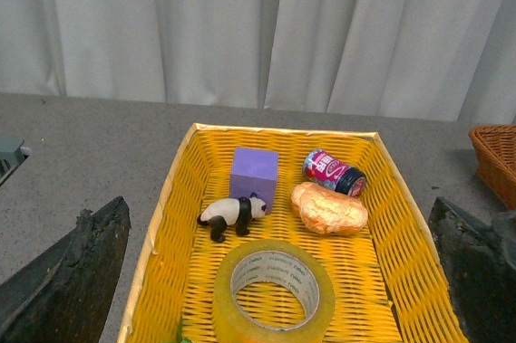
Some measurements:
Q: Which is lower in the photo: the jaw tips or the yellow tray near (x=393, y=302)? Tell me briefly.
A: The yellow tray near (x=393, y=302) is lower in the photo.
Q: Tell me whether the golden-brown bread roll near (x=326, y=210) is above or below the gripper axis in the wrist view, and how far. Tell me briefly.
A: Moving 21.4cm down aligns it.
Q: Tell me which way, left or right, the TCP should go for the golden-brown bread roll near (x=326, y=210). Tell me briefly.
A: Right, no doubt.
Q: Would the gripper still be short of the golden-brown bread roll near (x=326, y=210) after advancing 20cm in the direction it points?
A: yep
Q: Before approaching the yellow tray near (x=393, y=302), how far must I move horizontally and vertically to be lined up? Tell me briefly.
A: Slide 15.0cm right and 27.2cm down.
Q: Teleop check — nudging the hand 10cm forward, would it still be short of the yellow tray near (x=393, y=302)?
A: yep
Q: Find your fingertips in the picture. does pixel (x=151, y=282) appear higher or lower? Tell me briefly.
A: In the picture, pixel (x=151, y=282) appears lower than the fingertips.
